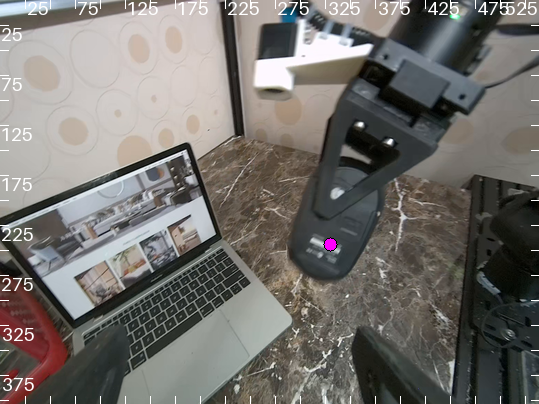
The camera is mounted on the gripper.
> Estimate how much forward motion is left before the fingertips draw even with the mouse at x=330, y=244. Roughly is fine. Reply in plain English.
Measured along the approach axis, the fingertips are short of the mouse at x=330, y=244 by 9 cm.
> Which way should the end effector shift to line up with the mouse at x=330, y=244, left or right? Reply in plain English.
The mouse at x=330, y=244 lies to the gripper's right.
